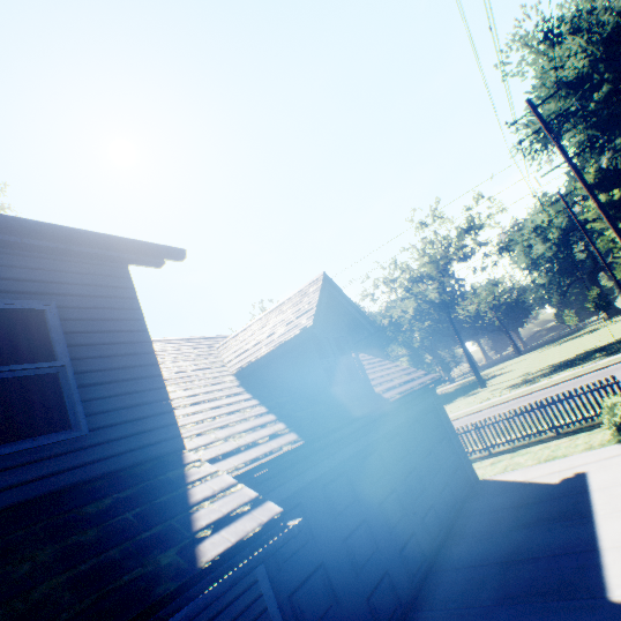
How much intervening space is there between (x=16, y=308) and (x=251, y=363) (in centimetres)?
514

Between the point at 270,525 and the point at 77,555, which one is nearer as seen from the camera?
the point at 77,555

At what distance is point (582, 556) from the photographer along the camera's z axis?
580cm

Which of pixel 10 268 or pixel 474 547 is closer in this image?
pixel 10 268

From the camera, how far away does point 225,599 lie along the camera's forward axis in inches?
159

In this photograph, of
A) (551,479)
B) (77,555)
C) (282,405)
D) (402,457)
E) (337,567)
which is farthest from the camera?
(551,479)

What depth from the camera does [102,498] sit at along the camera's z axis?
11.4ft

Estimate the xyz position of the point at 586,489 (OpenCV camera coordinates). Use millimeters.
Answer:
(6190, 4042, 7963)

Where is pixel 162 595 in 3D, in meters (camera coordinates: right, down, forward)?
(-1.06, 2.05, 2.54)

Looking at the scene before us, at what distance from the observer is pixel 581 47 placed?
33302mm

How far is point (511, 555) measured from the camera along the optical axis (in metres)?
6.66

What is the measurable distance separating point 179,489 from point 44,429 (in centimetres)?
159

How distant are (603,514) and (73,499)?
8783mm

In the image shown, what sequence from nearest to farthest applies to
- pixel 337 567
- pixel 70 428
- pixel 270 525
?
pixel 270 525
pixel 70 428
pixel 337 567

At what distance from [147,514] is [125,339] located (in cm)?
225

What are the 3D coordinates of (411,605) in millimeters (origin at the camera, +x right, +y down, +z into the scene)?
(1841, 5385, 6375)

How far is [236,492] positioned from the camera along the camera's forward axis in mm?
3890

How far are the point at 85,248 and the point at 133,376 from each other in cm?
177

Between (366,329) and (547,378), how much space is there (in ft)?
80.9

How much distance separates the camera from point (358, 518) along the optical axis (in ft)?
21.2

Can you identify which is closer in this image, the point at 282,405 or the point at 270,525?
the point at 270,525

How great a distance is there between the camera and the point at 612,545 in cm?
578

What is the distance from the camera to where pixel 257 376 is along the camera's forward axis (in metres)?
9.16
